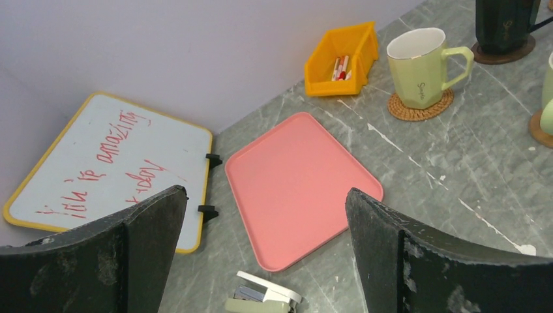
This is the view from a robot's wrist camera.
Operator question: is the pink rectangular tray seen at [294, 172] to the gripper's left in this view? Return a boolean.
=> False
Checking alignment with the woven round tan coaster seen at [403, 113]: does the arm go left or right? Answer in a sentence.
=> In the photo, the woven round tan coaster seen at [403, 113] is found to the right of the gripper.
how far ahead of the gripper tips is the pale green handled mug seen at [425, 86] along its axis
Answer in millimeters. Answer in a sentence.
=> The forward offset of the pale green handled mug seen at [425, 86] from the gripper's fingertips along the tool axis is 285 millimeters.
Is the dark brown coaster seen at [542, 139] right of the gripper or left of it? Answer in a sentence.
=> With respect to the fingers, the dark brown coaster seen at [542, 139] is located on the right.
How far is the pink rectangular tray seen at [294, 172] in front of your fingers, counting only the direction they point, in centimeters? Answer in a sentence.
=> For the fingertips to be even with the pink rectangular tray seen at [294, 172], the arm must advance 23 centimeters.
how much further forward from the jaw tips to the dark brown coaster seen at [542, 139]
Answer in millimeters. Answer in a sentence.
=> In the pointing direction, the distance still to close between the jaws and the dark brown coaster seen at [542, 139] is 170 millimeters.
